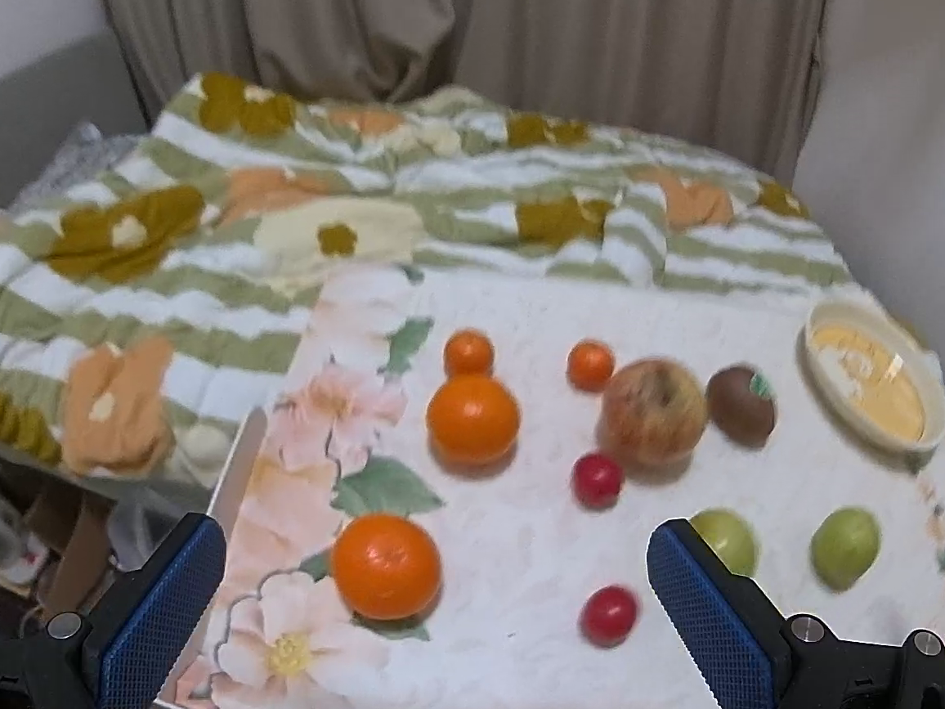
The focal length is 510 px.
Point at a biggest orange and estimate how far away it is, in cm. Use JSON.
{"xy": [385, 567], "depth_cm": 23.8}
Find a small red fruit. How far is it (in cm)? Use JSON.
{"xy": [607, 618], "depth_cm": 23.5}
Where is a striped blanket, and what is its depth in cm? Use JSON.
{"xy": [108, 342], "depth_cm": 66.4}
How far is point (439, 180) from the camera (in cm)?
93.7
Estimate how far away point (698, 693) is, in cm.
21.7
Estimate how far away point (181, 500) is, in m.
0.628
